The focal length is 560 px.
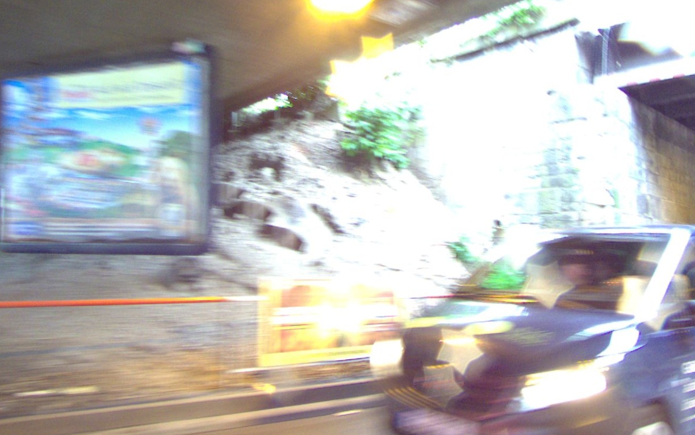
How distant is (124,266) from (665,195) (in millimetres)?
11127

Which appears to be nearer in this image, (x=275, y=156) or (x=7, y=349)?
(x=7, y=349)

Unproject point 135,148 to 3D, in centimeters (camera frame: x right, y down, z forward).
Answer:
(-316, -99, 812)

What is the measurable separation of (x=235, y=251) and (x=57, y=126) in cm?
337

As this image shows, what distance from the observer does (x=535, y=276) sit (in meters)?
5.76

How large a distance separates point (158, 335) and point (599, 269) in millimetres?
5017

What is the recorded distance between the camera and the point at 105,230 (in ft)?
26.9

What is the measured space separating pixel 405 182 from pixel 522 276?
7.20m

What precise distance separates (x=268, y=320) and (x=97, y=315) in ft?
8.81

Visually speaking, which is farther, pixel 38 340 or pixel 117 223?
pixel 117 223

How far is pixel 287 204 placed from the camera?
10582 mm

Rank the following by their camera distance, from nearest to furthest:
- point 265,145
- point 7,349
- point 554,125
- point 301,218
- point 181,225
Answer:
point 7,349
point 181,225
point 301,218
point 554,125
point 265,145

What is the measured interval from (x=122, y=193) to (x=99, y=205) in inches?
17.8

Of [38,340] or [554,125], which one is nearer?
[38,340]

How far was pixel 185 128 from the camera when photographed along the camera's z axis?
7.91 m

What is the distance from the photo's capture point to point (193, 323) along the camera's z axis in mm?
6946

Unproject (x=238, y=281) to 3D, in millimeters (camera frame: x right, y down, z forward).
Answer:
(-1620, 899, 8100)

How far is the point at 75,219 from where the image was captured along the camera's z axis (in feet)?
27.2

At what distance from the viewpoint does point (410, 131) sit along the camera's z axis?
44.0 feet

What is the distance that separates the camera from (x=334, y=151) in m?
13.1

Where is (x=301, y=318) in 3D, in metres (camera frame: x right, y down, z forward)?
(-0.50, 1.03, 5.94)

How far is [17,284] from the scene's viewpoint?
8198mm

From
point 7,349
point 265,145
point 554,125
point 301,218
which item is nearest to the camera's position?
point 7,349
